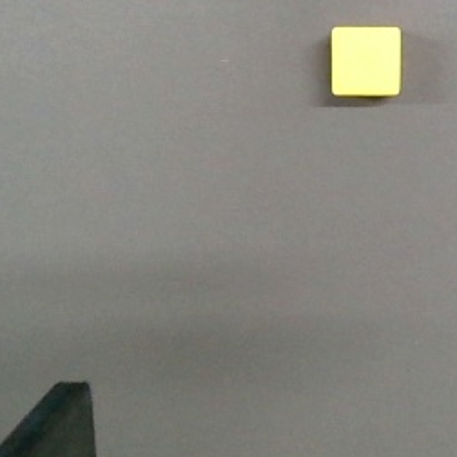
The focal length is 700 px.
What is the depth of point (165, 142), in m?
0.58
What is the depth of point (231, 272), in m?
0.59
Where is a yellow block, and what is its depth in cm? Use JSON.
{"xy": [365, 51], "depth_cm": 51.6}
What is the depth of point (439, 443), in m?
0.61
